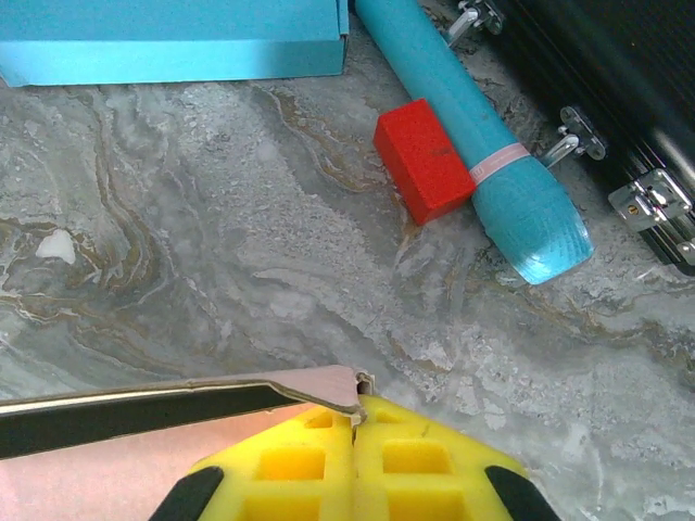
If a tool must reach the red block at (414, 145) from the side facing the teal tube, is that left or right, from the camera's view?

right

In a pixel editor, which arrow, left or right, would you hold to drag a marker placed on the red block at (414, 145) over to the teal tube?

right

